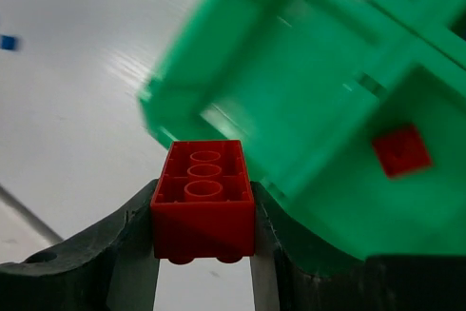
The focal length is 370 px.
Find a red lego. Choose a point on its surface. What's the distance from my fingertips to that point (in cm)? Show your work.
Where the fingertips would meet: pixel (206, 189), depth ≈ 14.9 cm
Red lego: pixel (400, 151), depth ≈ 27.7 cm
Forward = object depth - fingertip depth = 27.7 - 14.9 = 12.8 cm
Right of the fingertips ≈ 14.0 cm
Down from the fingertips ≈ -1.2 cm
Distance = √(forward² + right² + down²) = √(12.8² + 14.0² + (-1.2)²) = 19.0 cm
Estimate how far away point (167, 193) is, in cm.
13.0
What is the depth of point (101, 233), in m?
0.09
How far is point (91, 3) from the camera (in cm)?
38.0
